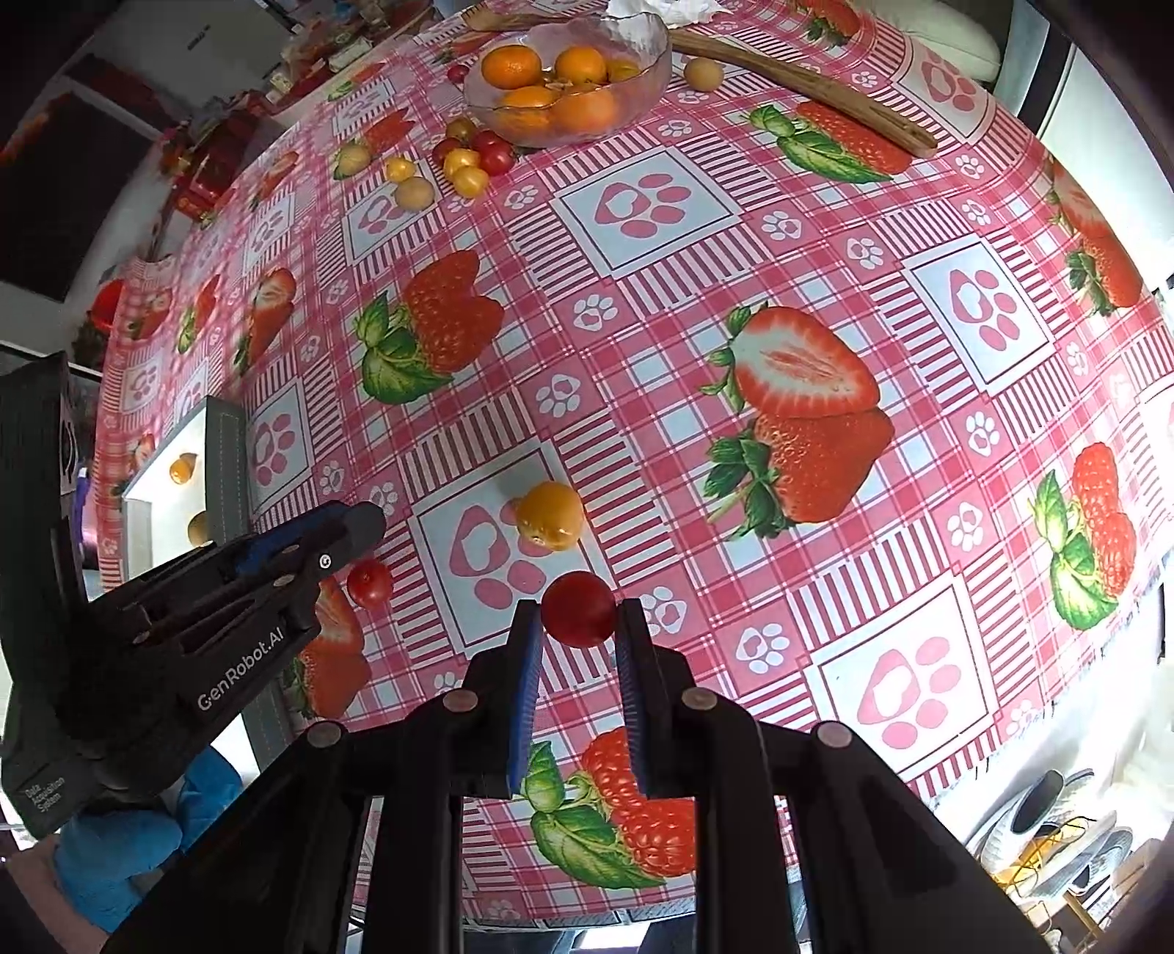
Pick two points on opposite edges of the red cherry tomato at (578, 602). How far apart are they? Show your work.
Real span ≈ 2.2 cm
Edges: (576, 571), (581, 648)
Span in the image = sqrt((581 - 576)^2 + (648 - 571)^2) = 77 px
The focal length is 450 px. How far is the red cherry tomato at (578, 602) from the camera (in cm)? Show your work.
Distance = focal length * real span / span in the image = 450 * 2.2 / 77 = 12.9 cm
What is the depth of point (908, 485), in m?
0.138
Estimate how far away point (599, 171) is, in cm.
19.4
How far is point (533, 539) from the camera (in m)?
0.161
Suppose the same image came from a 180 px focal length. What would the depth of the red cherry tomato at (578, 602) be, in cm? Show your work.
Distance = focal length * real span / span in the image = 180 * 2.2 / 77 = 5.1 cm
